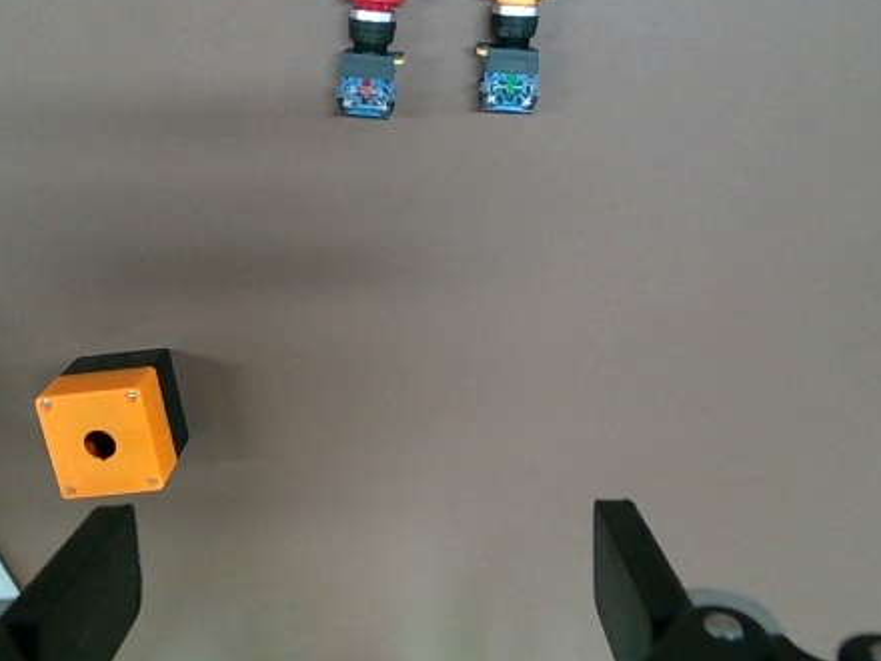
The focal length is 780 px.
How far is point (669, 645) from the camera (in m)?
0.10
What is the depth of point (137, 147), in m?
0.52
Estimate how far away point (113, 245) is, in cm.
54.1
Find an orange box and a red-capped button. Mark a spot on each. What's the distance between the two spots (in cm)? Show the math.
Orange box: pixel (109, 427), depth ≈ 50.9 cm
Red-capped button: pixel (371, 57), depth ≈ 47.5 cm
Offset in the image plane ≈ 29.4 cm
Depth offset = 50.9 − 47.5 = 3.4 cm
Straight-line distance = √(offset in the image plane² + depth offset²) = √(29.4² + 3.4²) = 29.6 cm
